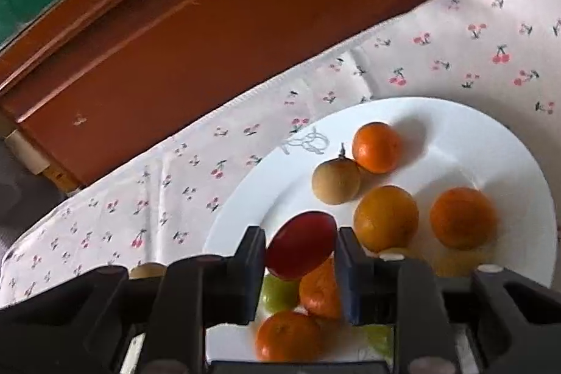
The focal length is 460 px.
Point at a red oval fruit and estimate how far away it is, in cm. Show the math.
Location: (299, 245)
Edges: (270, 272), (333, 216)
Size in the image = √((333 - 270)² + (272 - 216)²) = 84 px
Physical size ≈ 2.7 cm
Depth = focal length · physical size / size in the image = 460 · 2.7 / 84 = 14.8 cm
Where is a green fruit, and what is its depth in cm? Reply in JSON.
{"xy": [276, 295], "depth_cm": 22.0}
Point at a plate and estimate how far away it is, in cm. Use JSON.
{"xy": [516, 148], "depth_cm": 21.8}
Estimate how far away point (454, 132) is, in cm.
24.9
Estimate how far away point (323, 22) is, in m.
0.362
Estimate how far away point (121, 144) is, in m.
0.408
